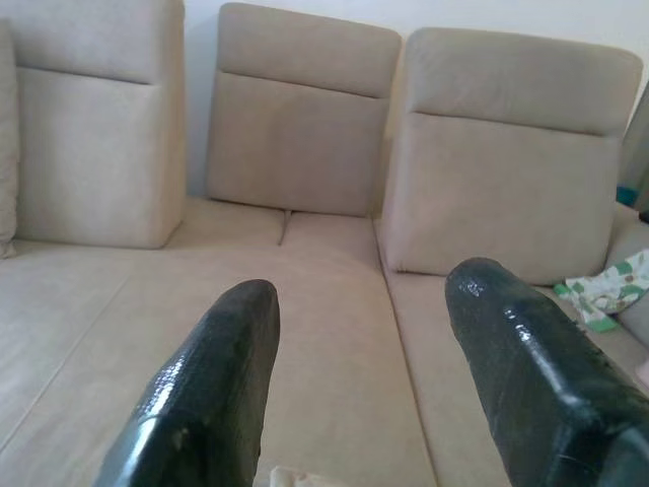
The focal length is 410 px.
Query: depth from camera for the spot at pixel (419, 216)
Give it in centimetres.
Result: I'd estimate 95.9 cm.
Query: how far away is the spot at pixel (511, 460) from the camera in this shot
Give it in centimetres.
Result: Close to 6.9 cm.
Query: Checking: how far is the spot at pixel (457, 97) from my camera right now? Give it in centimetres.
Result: Somewhere near 93.4 cm.
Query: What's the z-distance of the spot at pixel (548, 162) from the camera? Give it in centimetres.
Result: 96.4 cm, roughly.
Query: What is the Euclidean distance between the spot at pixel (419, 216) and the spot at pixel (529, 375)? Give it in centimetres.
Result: Estimated: 92.0 cm.
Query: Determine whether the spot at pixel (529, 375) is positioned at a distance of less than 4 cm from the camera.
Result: nope
